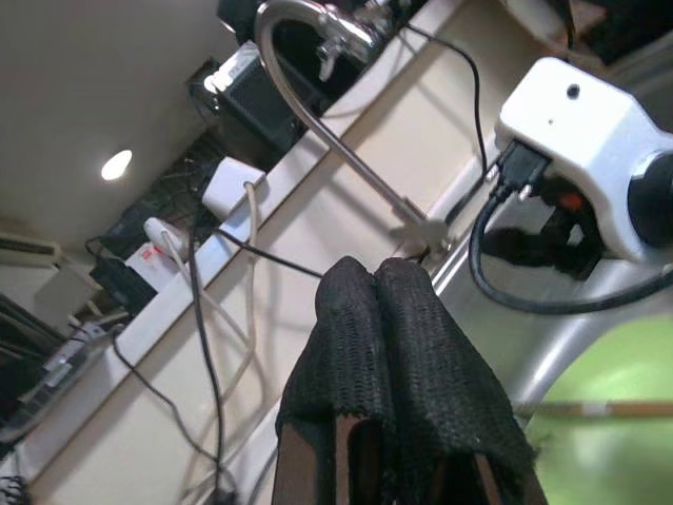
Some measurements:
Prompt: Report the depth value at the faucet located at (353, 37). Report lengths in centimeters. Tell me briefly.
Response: 34.3 cm, roughly.

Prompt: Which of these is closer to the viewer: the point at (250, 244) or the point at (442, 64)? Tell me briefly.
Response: That would be the point at (250, 244).

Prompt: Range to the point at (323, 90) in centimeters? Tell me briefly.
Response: Approximately 67.7 cm.

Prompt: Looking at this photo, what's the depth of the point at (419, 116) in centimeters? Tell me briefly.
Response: Maybe 63.7 cm.

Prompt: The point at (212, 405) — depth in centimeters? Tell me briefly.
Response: The point at (212, 405) sits about 53.0 cm away.

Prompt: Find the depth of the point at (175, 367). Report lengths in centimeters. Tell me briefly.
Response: Somewhere near 52.9 cm.

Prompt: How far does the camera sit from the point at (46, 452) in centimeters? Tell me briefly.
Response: It's roughly 47.8 cm from the lens.

